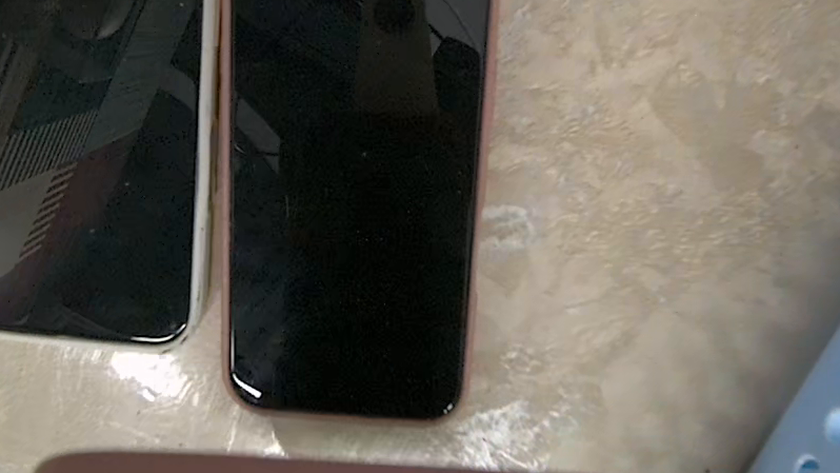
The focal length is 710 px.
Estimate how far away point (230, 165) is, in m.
0.20
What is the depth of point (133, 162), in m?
0.20
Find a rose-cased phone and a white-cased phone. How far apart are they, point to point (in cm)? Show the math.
Rose-cased phone: pixel (357, 136), depth ~ 19.3 cm
White-cased phone: pixel (79, 50), depth ~ 19.4 cm
Offset across the image ~ 7.9 cm
Depth offset = 19.4 - 19.3 = 0.1 cm
Straight-line distance = sqrt(offset across the image**2 + depth offset**2) = sqrt(7.9**2 + 0.1**2) = 7.9 cm
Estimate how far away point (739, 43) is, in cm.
19.3
